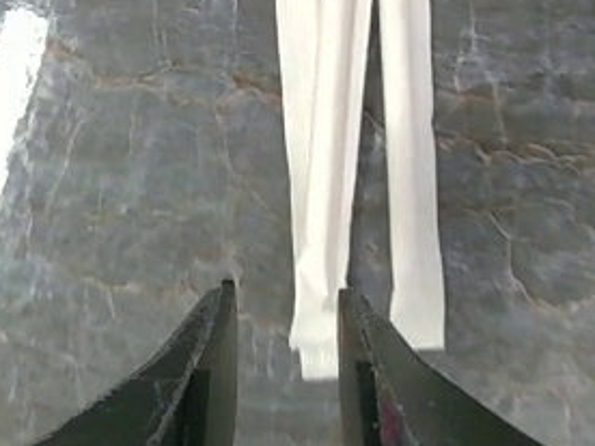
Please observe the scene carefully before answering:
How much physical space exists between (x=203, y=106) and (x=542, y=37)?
0.265 feet

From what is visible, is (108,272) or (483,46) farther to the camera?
(108,272)

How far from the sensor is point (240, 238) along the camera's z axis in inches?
8.26

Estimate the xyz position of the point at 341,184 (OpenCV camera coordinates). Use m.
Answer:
(0.011, -0.009, 0.201)

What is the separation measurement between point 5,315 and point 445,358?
0.114m

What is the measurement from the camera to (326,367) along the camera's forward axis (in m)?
0.209

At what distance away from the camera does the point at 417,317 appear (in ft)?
0.691

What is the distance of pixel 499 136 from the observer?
0.199 m

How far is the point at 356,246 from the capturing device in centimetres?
20.7

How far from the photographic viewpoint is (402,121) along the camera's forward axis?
0.198m

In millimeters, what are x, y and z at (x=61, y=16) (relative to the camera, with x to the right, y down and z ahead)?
(-56, -49, 199)

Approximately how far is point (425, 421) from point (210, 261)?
128mm

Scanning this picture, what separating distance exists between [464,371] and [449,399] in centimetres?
12.3

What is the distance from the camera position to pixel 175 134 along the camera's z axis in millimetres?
204

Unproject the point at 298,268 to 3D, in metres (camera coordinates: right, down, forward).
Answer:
(0.000, 0.011, 0.206)

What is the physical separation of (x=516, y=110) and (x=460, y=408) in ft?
0.389

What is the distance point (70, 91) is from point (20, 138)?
0.70 inches

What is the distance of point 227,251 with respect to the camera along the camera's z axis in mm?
211

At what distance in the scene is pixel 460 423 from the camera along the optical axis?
89 mm
